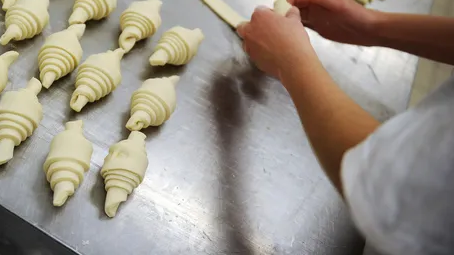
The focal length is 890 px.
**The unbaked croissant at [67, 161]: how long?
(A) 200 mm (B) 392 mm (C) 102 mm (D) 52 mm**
C

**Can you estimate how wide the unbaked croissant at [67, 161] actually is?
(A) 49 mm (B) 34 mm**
A

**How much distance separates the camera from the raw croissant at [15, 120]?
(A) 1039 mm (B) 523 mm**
A

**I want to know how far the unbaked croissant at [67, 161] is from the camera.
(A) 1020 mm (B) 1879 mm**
A

